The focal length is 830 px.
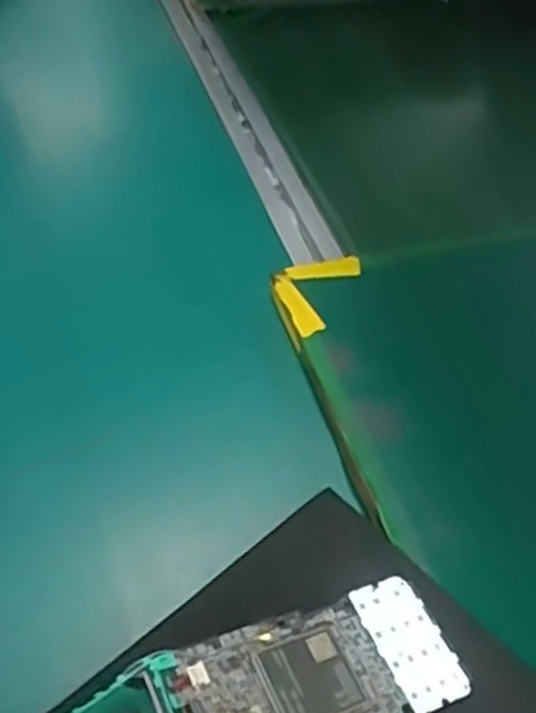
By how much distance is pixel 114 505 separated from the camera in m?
1.548

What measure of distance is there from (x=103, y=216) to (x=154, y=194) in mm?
85

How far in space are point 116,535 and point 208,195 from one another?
65.8cm

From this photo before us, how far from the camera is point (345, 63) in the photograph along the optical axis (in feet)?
3.532

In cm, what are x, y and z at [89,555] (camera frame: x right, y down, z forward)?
(-32.4, 36.4, 154.9)

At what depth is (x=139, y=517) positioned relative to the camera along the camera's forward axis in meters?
1.567

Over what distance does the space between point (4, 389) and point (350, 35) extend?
78.8cm

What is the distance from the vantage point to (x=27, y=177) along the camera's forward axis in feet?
3.583

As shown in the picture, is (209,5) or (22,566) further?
(22,566)

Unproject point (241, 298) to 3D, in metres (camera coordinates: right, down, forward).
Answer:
(-0.044, -0.102, 1.460)

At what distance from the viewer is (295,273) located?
0.603 meters

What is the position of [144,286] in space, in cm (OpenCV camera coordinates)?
(-20.2, -11.5, 138.9)

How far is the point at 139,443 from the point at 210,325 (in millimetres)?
255

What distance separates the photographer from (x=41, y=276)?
1.274 metres

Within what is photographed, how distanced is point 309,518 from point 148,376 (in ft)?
3.463

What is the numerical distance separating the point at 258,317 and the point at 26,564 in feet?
2.001

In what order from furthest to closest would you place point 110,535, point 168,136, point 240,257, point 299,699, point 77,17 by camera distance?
point 110,535
point 240,257
point 168,136
point 77,17
point 299,699

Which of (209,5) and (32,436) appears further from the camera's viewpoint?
(32,436)

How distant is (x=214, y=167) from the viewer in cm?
127.8

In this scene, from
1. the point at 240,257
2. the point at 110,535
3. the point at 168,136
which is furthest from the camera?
the point at 110,535

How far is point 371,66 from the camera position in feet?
3.559

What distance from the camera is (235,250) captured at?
1388mm

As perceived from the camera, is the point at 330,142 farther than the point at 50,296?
No
